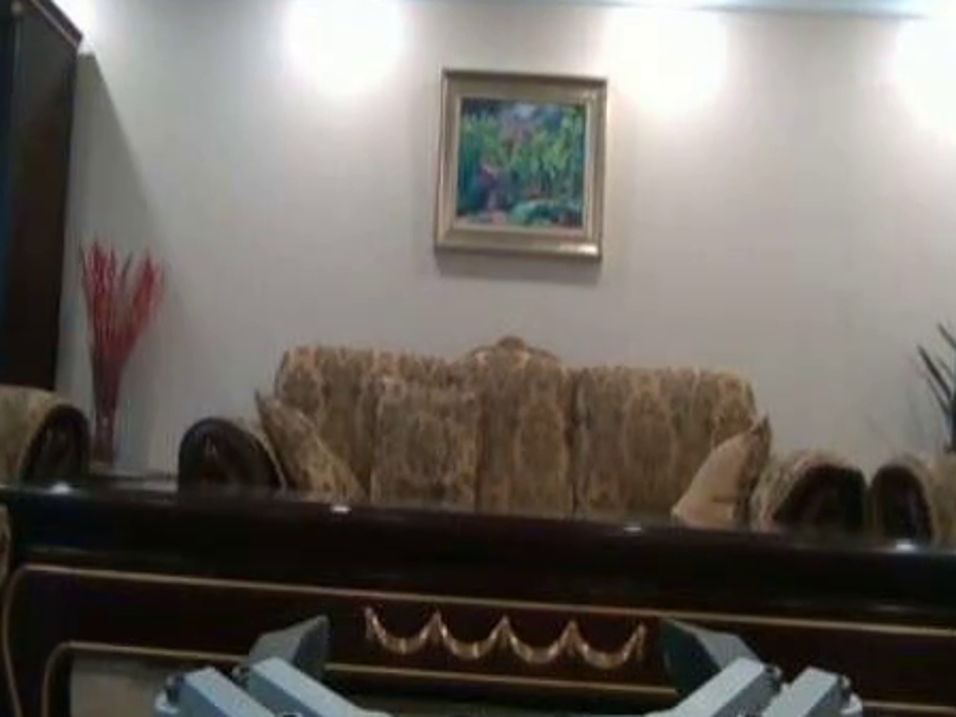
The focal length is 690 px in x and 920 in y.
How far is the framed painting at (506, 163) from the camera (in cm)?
325.9
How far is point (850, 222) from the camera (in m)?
3.207
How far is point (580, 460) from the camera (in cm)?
284.5
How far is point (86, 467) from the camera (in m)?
2.047
